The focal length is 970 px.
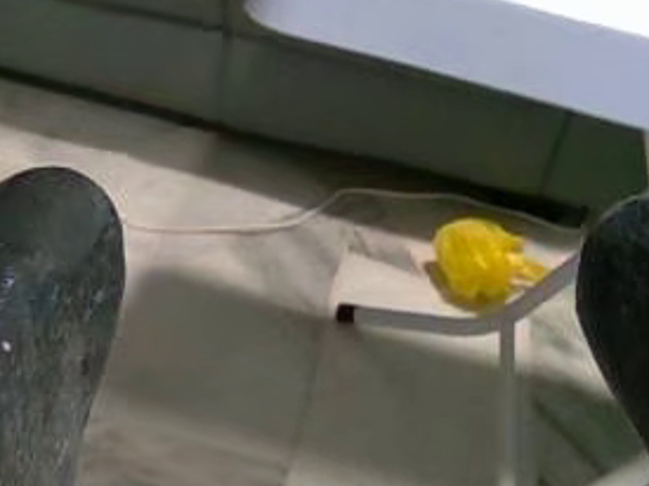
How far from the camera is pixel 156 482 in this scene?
102.9 cm

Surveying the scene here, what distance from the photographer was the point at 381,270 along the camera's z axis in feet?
4.570

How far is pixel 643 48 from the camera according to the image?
0.382m

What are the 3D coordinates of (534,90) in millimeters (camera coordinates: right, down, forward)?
(87, -63, 396)

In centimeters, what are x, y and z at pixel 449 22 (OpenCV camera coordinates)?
(5.1, -9.0, 38.5)

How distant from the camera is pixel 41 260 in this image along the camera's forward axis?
0.257ft

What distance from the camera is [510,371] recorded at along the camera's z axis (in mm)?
1075

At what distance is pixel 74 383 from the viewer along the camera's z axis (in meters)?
0.087

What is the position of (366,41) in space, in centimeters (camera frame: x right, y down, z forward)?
(1.8, -8.4, 39.2)

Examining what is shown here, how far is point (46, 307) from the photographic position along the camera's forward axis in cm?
7.5

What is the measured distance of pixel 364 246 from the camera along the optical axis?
142.9cm

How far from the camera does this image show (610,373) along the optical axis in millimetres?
102
